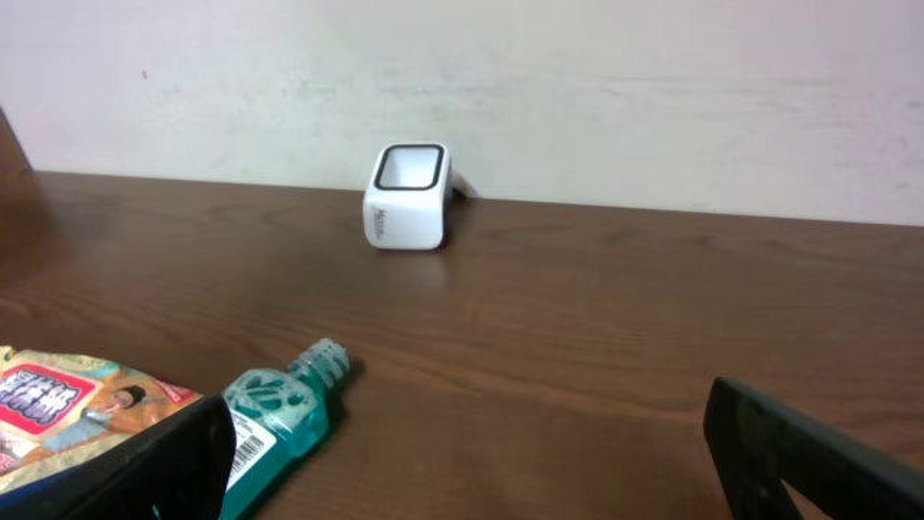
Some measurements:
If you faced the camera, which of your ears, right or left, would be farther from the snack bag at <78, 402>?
Left.
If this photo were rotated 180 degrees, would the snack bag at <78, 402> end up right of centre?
Yes.
